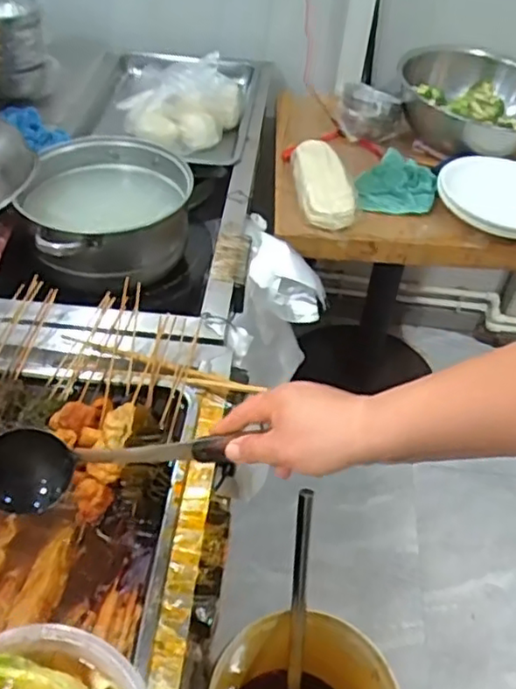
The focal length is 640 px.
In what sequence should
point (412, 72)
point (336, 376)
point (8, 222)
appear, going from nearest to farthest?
1. point (8, 222)
2. point (412, 72)
3. point (336, 376)

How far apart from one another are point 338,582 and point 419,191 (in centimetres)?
90.7

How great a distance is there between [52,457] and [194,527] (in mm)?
163

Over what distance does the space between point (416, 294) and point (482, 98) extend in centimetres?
84.2

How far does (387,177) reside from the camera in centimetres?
133.9

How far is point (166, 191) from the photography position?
1.074 metres

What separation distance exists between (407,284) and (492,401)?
1.791m

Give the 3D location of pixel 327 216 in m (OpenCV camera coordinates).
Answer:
(0.131, -0.241, 1.194)

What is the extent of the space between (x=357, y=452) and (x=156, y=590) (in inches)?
10.40

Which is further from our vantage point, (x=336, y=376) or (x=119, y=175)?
(x=336, y=376)

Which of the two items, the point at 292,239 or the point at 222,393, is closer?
the point at 222,393

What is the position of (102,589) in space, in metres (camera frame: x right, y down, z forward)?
(-0.150, 0.237, 0.623)

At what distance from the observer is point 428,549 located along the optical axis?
1613 millimetres

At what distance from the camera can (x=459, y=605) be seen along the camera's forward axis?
1496 mm

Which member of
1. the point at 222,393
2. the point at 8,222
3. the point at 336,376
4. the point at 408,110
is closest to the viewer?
the point at 222,393

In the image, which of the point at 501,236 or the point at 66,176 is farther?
the point at 501,236

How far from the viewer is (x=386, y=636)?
1435mm

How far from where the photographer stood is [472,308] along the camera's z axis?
219.8 cm

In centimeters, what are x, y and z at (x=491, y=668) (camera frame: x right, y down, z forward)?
(50.9, 70.3, 140.2)

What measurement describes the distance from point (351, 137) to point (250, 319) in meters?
0.591

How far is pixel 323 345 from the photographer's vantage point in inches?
85.48

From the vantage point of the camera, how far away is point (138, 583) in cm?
62.2

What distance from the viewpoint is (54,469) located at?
2.103ft
